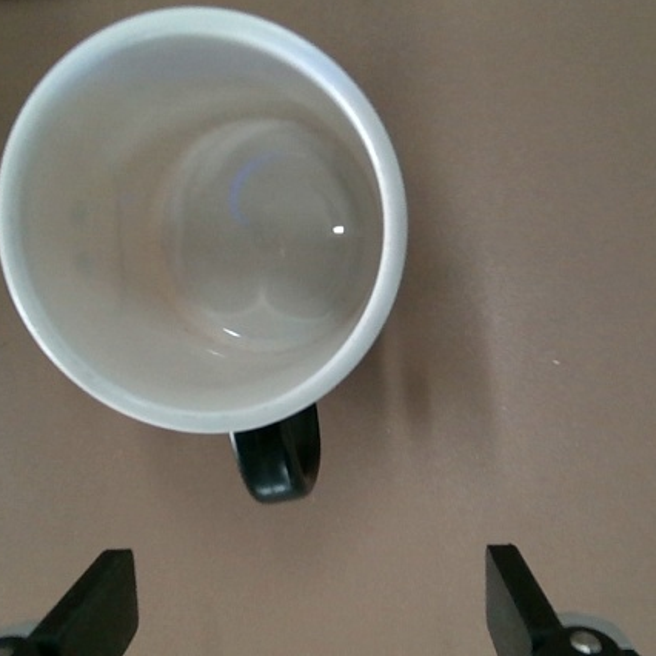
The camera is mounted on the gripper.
For the white mug at pixel x=199, y=219, the width is 10 centimetres.
